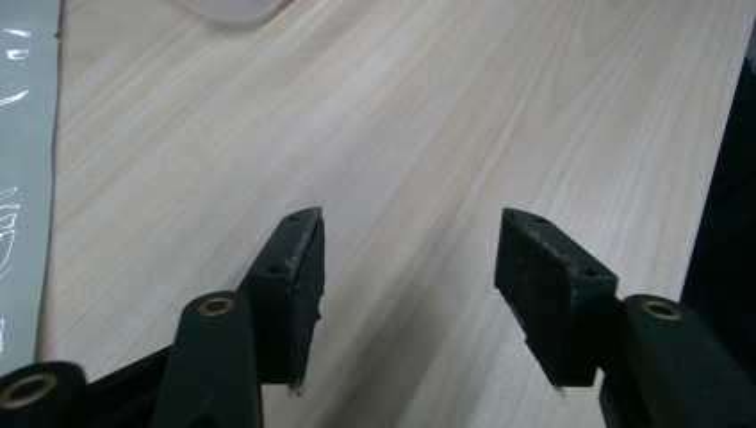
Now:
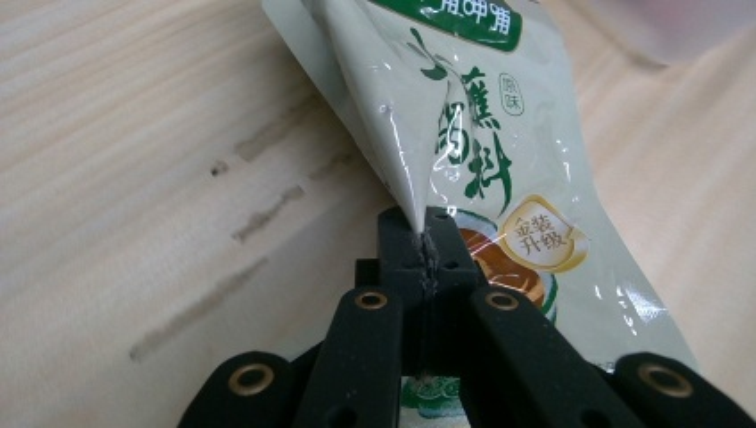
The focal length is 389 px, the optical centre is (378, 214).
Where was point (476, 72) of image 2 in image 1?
out of view
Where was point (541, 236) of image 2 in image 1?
out of view
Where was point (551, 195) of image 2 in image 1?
out of view
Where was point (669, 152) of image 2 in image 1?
[246, 117]
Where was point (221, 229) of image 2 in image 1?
out of view
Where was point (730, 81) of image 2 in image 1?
[347, 22]
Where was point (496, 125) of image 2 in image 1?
out of view
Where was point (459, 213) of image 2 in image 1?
out of view
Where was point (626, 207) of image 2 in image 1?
[167, 195]
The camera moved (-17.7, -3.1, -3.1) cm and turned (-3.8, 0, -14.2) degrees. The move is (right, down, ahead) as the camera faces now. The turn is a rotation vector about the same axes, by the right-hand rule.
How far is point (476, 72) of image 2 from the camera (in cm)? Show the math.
In image 1: out of view, so can't triangulate
Estimated depth ≈ 13.6 cm
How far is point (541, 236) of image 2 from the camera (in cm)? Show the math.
In image 1: out of view, so can't triangulate
Estimated depth ≈ 12.1 cm
